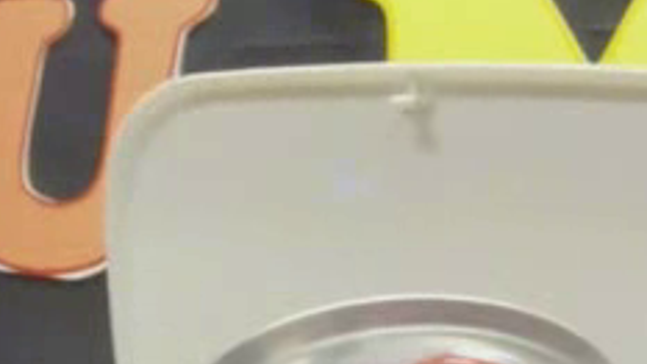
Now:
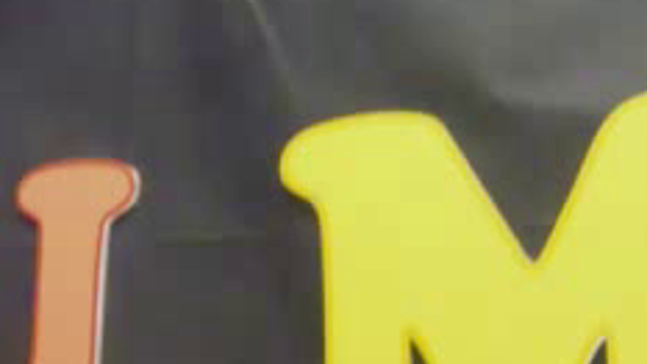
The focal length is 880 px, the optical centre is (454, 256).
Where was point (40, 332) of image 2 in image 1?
[112, 138]
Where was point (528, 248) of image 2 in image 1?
[589, 51]
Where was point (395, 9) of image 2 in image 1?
out of view
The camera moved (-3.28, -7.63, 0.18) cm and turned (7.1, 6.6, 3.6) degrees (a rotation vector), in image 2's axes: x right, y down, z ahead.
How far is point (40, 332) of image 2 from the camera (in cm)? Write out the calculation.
Match in image 1: (112, 138)
Lens distortion: too large to triangulate
Depth ≈ 67.6 cm
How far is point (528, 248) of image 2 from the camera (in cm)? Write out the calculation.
Match in image 1: (589, 51)
Lens distortion: too large to triangulate
Depth ≈ 59.4 cm
